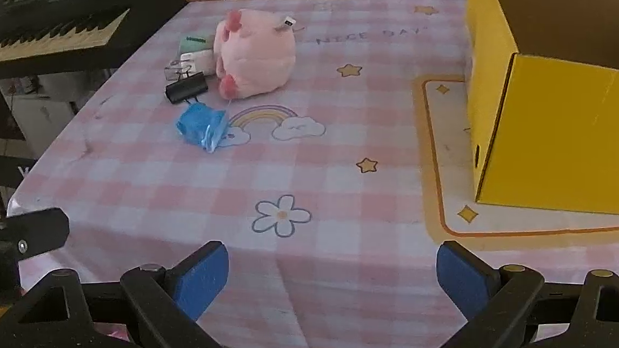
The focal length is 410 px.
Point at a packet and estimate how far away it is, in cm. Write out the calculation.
Position in the image: (199, 125)
Endpoints: (192, 143), (210, 107)
Apparent span = √((210 − 192)² + (143 − 107)²) = 40 px
Real span ≈ 3.3 cm
Depth = focal length × real span / apparent span = 410 × 3.3 / 40 = 33.8 cm
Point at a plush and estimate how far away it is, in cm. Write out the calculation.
Position in the image: (255, 50)
Endpoints: (254, 9), (254, 95)
Apparent span = 95 − 9 = 86 px
Real span ≈ 7.8 cm
Depth = focal length × real span / apparent span = 410 × 7.8 / 86 = 37.2 cm
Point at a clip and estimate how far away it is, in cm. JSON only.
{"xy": [186, 89], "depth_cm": 37.7}
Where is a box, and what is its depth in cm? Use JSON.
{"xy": [611, 104], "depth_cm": 18.9}
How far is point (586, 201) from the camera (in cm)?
24.0
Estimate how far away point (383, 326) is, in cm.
28.6
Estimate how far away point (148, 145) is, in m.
0.332
